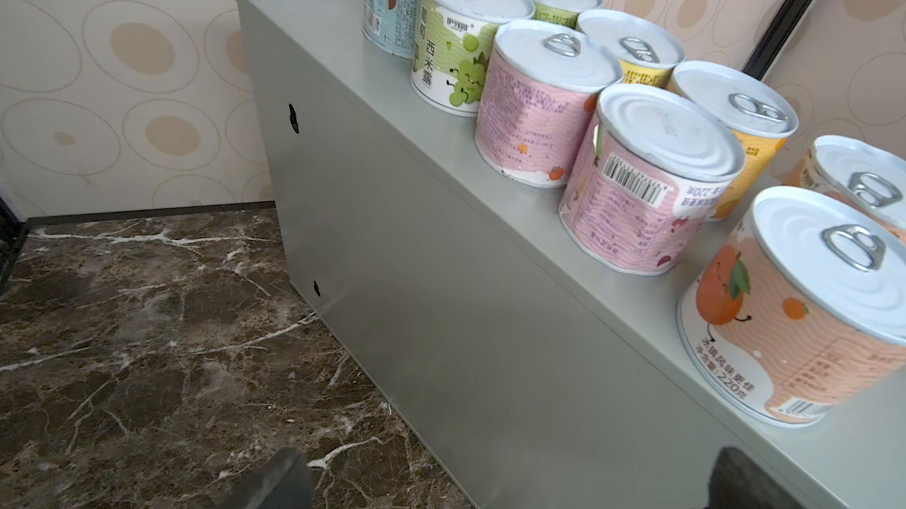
Ignore everything else; how wide is the pink can @ (659, 159), in inches?

Something like 2.6 in.

How long is the pink can @ (659, 159), as best you can tell, in inches?

close to 3.7 in

In the real world, how long is the orange can @ (815, 304), in inches?

3.8 in, roughly.

Along the viewing direction, how far away is the marble, in inches?

That's 18.5 in.

What is the true 3D distance from the pink can @ (659, 159) to the marble @ (156, 363), in inches?

My estimate is 22.1 in.

